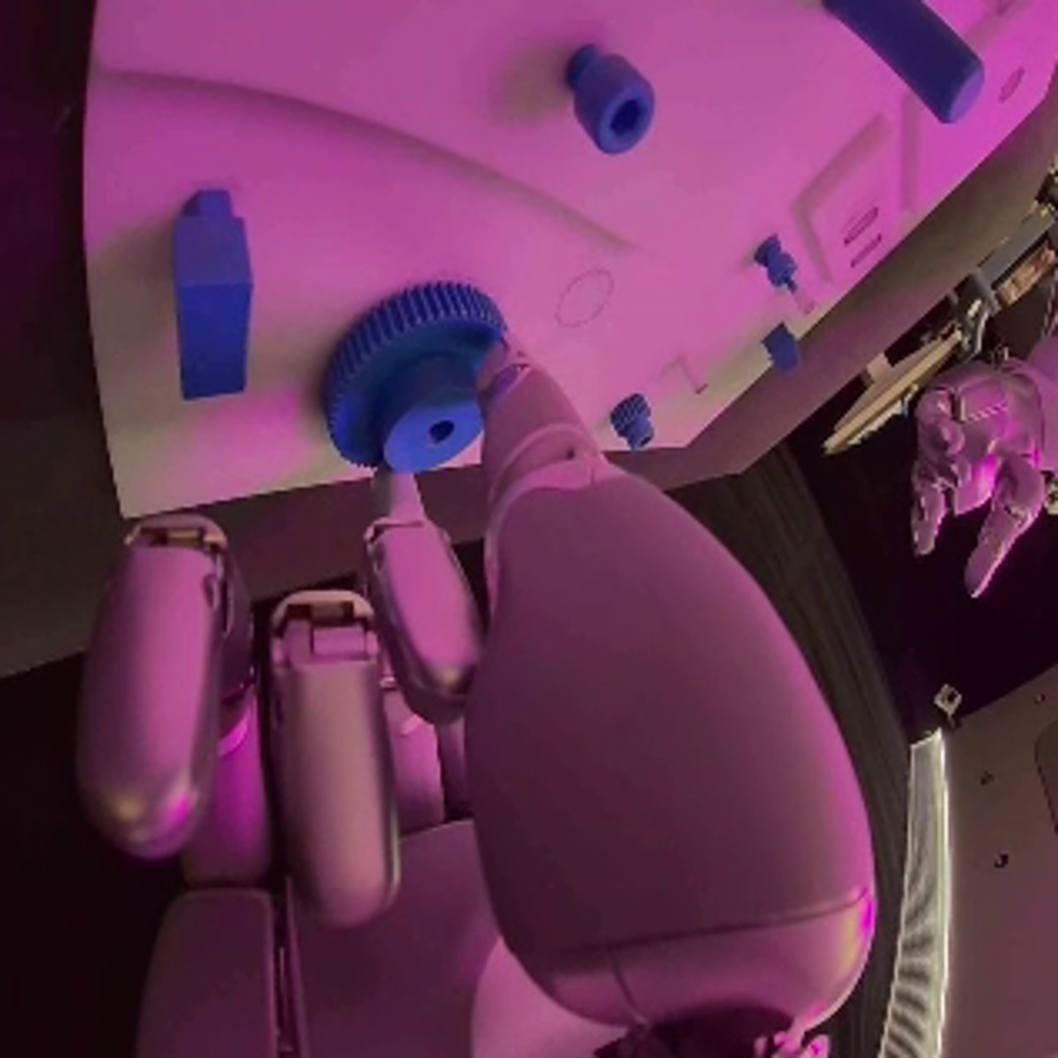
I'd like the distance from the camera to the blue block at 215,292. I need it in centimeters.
5.7 cm.
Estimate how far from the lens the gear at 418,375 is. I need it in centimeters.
11.7 cm.
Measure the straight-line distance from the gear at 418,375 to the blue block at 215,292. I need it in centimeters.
6.4 cm.
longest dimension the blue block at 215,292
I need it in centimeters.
3.2 cm.
